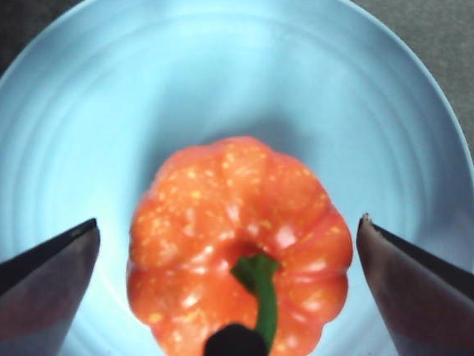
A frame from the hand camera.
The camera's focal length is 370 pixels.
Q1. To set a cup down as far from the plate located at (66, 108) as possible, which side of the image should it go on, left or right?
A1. right

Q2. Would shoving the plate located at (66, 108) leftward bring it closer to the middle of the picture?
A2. no

